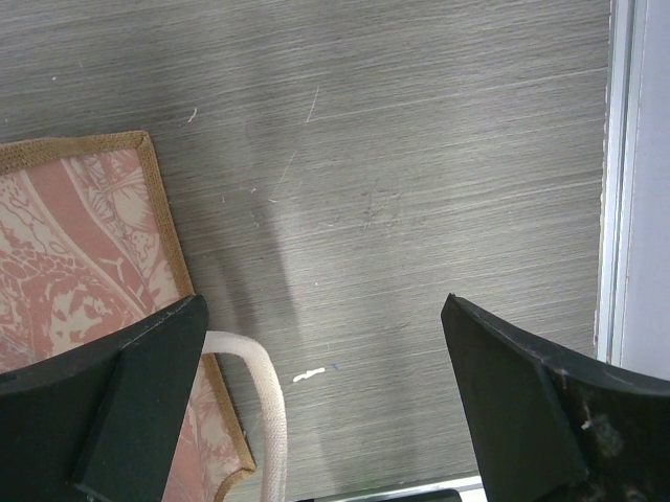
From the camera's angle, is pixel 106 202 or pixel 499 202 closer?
pixel 106 202

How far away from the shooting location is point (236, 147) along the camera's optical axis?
0.320m

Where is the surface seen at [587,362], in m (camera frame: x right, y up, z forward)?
(0.055, -0.023, 0.087)

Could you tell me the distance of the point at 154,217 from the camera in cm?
32.8

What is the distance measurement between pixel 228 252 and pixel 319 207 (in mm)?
85

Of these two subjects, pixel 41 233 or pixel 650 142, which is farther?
pixel 650 142

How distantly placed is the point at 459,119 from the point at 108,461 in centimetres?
32.0

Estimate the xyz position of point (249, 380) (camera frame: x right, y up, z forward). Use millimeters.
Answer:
(-75, -117, 387)

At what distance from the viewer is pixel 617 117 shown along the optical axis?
333 millimetres

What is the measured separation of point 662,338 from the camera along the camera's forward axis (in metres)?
0.395

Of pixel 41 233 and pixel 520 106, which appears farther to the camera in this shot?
pixel 520 106

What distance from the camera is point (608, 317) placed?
0.390 m

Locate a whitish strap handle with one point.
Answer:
(263, 397)

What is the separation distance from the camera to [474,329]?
119 mm

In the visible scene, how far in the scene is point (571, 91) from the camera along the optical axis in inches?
12.75

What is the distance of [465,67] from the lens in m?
0.313

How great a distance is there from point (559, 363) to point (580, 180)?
323 millimetres
